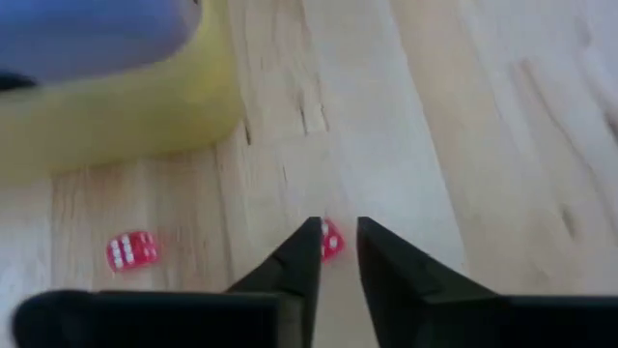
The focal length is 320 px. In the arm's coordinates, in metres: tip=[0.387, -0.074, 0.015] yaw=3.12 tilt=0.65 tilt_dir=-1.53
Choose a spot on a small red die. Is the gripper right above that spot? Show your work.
Small red die: pixel (329, 240)
Spot straight below the gripper: (338, 234)
Gap right in the image ≈ -0.004 m
Gap up in the image ≈ -0.002 m
Image right, in the arm's axes = (cos(yaw), sin(yaw)) = (cos(3.12), sin(3.12)) = (-1.000, 0.022)
Image up, in the arm's axes = (-sin(yaw), cos(yaw)) = (-0.022, -1.000)
Move = gap right × image right + gap up × image up = -0.004 × (-1.000, 0.022) + (-0.002) × (-0.022, -1.000) = (0.004, 0.002) m
Target = tip + move = (0.387, -0.074) + (0.004, 0.002) = (0.391, -0.072) m
Length of the move = √(0.004² + 0.002²) = 0.004 m
Lined up (within 0.02 m)? 0.004 < 0.02, so yes
